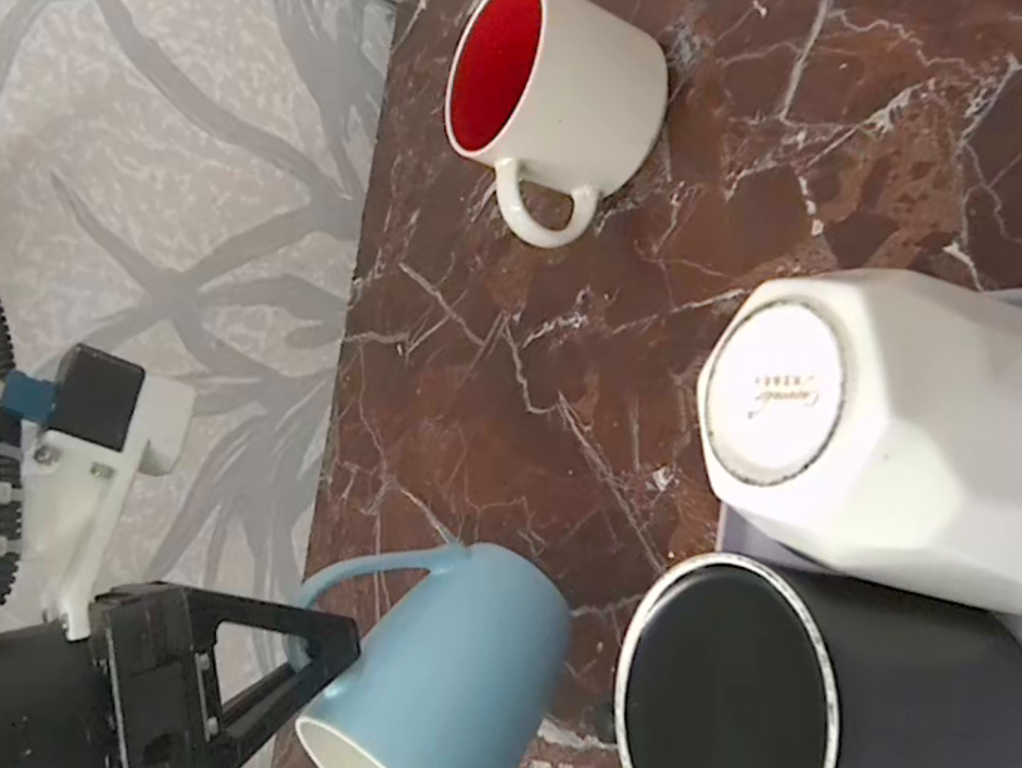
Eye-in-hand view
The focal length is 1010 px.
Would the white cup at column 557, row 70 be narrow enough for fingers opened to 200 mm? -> Yep
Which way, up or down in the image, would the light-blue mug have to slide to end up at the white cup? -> up
